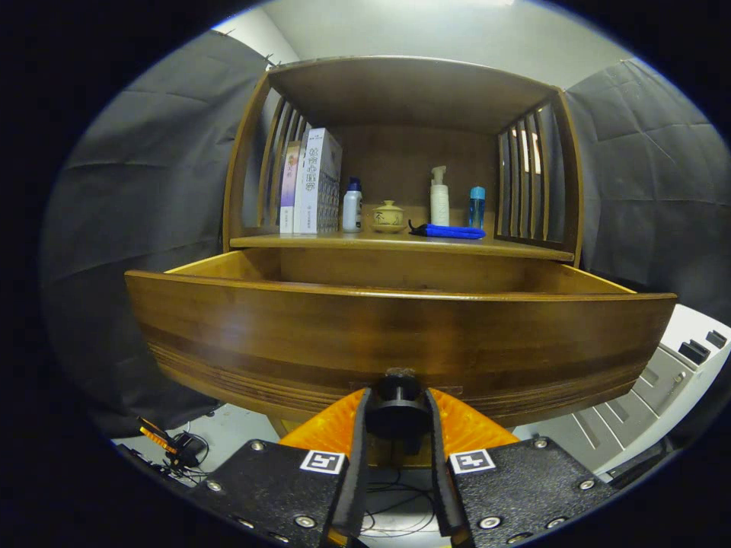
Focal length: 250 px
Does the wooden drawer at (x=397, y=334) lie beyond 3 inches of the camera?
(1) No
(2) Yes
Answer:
(2)
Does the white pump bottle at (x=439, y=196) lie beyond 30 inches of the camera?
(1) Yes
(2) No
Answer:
(2)
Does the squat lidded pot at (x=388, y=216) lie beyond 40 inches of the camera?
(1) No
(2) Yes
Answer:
(1)
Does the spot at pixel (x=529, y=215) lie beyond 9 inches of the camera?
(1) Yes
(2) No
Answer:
(1)
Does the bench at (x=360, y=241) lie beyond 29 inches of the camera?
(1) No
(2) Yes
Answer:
(1)
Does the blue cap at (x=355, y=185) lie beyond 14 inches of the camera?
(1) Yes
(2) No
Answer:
(1)
